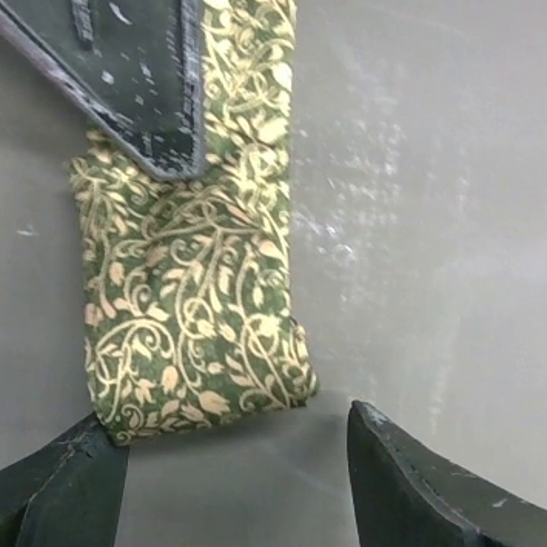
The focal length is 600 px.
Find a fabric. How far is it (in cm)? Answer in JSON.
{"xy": [194, 336], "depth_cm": 13.1}
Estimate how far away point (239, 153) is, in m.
0.14
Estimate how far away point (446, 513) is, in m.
0.08
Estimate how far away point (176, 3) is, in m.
0.12
